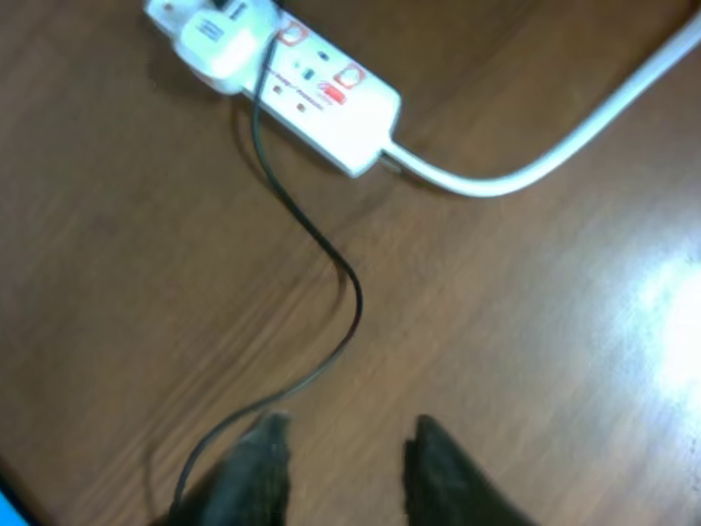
Tell me the distance from the viewpoint to the white adapter near x=216, y=34. It's about 310 mm away.
Tell me the distance from the viewpoint to pixel x=555, y=393. It's about 323 mm away.
Tell me the distance from the viewpoint to the socket near x=316, y=84. It's about 335 mm away.
Tell me the distance from the viewpoint to pixel x=317, y=206. It's about 351 mm away.
Tell me the distance from the viewpoint to pixel x=177, y=95. It's about 371 mm away.
Tell me the distance from the viewpoint to pixel x=346, y=82. It's about 334 mm away.
For this image, determine the depth of pixel x=358, y=411. About 331 mm from the camera.
